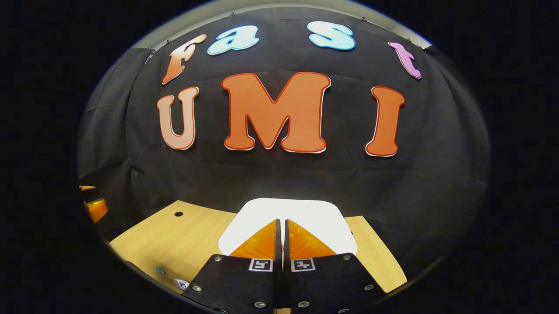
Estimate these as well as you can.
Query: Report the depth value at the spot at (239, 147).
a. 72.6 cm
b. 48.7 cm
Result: b
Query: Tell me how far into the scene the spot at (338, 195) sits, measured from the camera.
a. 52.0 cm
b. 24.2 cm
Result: a
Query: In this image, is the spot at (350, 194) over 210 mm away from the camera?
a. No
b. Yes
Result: b
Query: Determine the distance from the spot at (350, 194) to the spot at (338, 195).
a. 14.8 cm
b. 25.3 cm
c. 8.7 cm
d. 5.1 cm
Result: d
